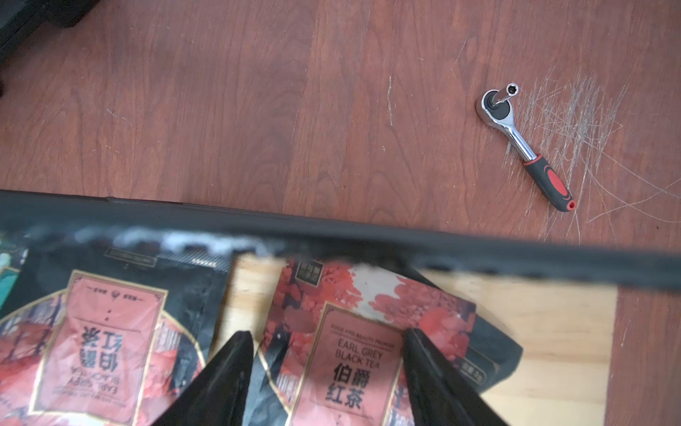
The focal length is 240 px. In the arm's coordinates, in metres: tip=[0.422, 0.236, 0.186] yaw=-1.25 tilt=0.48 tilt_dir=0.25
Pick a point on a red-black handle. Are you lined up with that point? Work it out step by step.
Red-black handle: pixel (537, 167)
Going straight down, the gripper lands at: (333, 347)
Gap right in the image ~ 0.232 m
Gap up in the image ~ 0.098 m
Image right, in the arm's axes = (cos(yaw), sin(yaw)) = (cos(-1.25), sin(-1.25)) = (0.315, -0.949)
Image up, in the arm's axes = (-sin(yaw), cos(yaw)) = (0.949, 0.315)
Move = gap right * image right + gap up * image up = 0.232 * (0.315, -0.949) + 0.098 * (0.949, 0.315) = (0.166, -0.189) m
Target = tip + move = (0.422, 0.236) + (0.166, -0.189) = (0.588, 0.047) m
Length of the move = sqrt(0.166**2 + (-0.189)**2) = 0.252 m
Lined up (within 0.02 m)? 0.252 >= 0.02, so no
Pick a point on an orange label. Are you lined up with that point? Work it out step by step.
Orange label: pixel (90, 376)
Going straight down, the gripper lands at: (333, 347)
Gap right in the image ~ -0.093 m
Gap up in the image ~ -0.009 m
Image right, in the arm's axes = (cos(yaw), sin(yaw)) = (cos(-1.25), sin(-1.25)) = (0.315, -0.949)
Image up, in the arm's axes = (-sin(yaw), cos(yaw)) = (0.949, 0.315)
Move = gap right * image right + gap up * image up = -0.093 * (0.315, -0.949) + (-0.009) * (0.949, 0.315) = (-0.038, 0.085) m
Target = tip + move = (0.422, 0.236) + (-0.038, 0.085) = (0.384, 0.321) m
Length of the move = sqrt((-0.038)**2 + 0.085**2) = 0.093 m
Lined up (within 0.02 m)? 0.093 >= 0.02, so no
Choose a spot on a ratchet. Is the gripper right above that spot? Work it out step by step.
Ratchet: pixel (495, 110)
Going straight down, the gripper lands at: (333, 347)
Gap right in the image ~ 0.184 m
Gap up in the image ~ 0.157 m
Image right, in the arm's axes = (cos(yaw), sin(yaw)) = (cos(-1.25), sin(-1.25)) = (0.315, -0.949)
Image up, in the arm's axes = (-sin(yaw), cos(yaw)) = (0.949, 0.315)
Move = gap right * image right + gap up * image up = 0.184 * (0.315, -0.949) + 0.157 * (0.949, 0.315) = (0.207, -0.125) m
Target = tip + move = (0.422, 0.236) + (0.207, -0.125) = (0.629, 0.111) m
Length of the move = sqrt(0.207**2 + (-0.125)**2) = 0.242 m
Lined up (within 0.02 m)? 0.242 >= 0.02, so no
